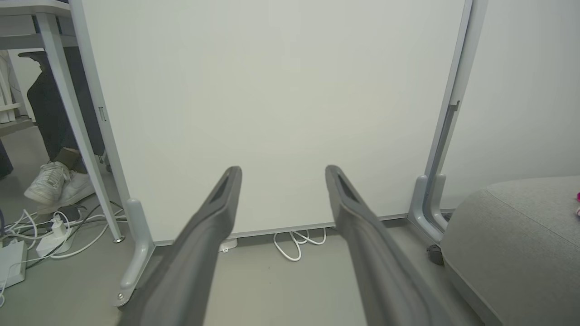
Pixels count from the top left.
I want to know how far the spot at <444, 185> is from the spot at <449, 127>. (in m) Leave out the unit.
0.235
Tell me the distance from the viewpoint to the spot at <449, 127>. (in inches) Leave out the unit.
29.0
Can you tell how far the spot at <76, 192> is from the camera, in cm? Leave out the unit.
101.2
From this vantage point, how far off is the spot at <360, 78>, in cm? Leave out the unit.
62.1
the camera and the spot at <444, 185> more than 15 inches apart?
yes
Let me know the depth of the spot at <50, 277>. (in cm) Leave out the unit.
65.1
